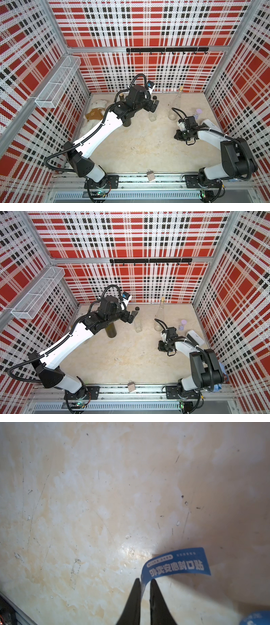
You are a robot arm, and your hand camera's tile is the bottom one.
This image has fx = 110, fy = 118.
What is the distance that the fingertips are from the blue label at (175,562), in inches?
That's about 1.3in.

